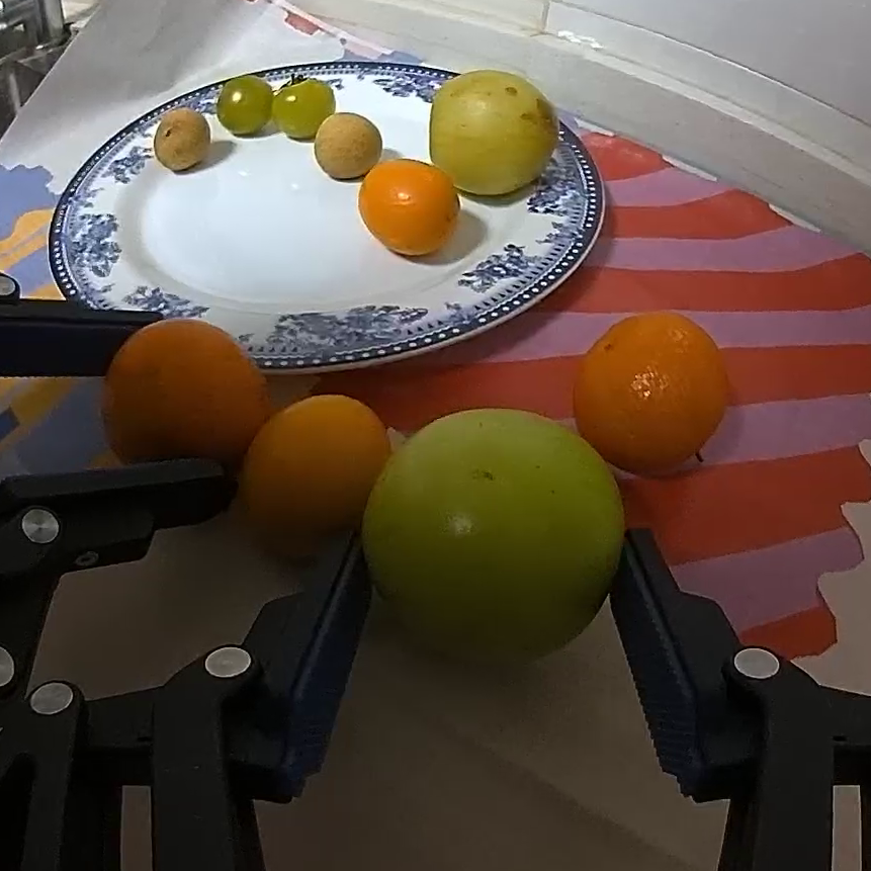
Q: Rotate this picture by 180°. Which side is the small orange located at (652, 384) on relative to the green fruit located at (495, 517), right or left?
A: left
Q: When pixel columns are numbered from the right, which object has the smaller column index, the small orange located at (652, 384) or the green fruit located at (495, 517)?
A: the small orange
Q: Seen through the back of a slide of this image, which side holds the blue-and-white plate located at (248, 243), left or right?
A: right
